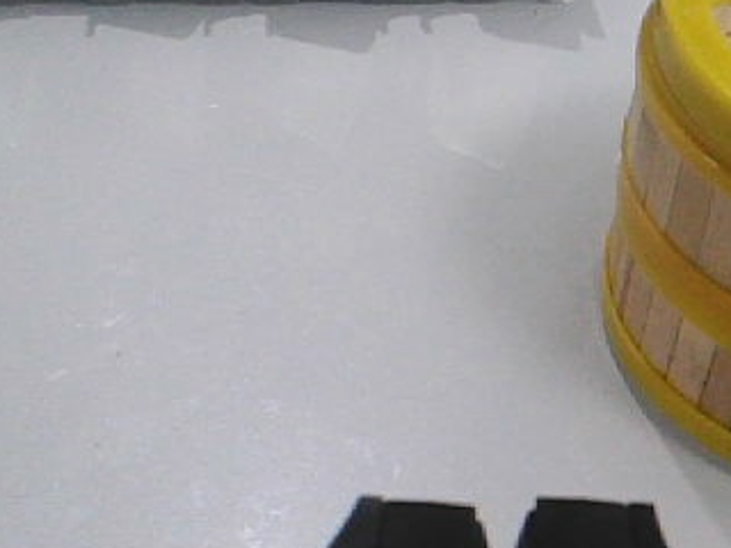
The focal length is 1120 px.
Measured from the camera, pixel [336, 106] is 59.1 cm away.
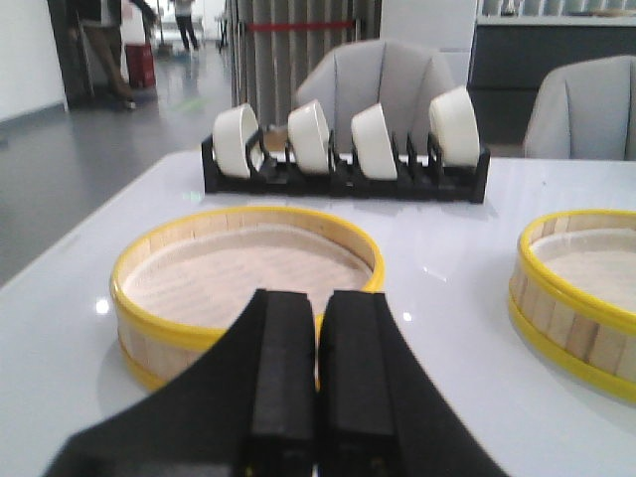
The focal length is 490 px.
Measured from the camera, pixel [338, 196] is 70.4 cm away.
